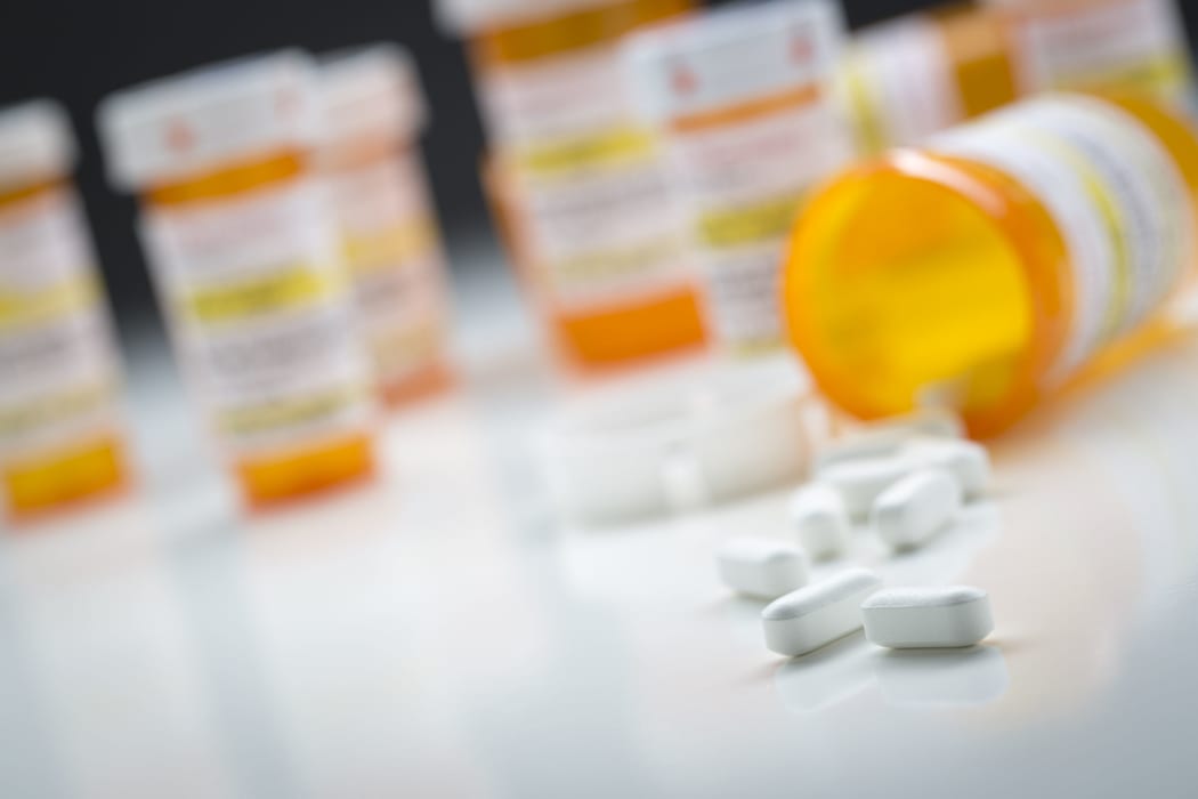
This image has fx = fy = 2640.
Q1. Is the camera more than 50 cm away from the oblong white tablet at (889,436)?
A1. No.

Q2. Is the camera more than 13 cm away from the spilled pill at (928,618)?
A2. Yes.

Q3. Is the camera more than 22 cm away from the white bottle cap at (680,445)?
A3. Yes.

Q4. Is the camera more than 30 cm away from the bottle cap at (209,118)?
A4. Yes.

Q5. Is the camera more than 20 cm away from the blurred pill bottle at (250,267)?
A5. Yes.

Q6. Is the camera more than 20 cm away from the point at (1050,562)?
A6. Yes.

